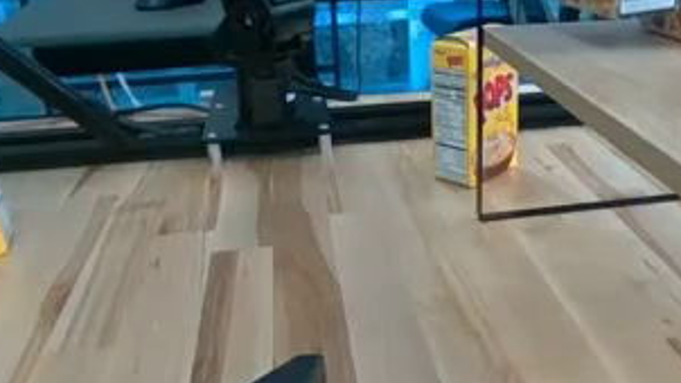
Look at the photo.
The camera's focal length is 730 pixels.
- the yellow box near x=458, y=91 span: 12.6 cm
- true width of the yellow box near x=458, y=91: 7.6 cm
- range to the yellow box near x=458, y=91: 60.3 cm
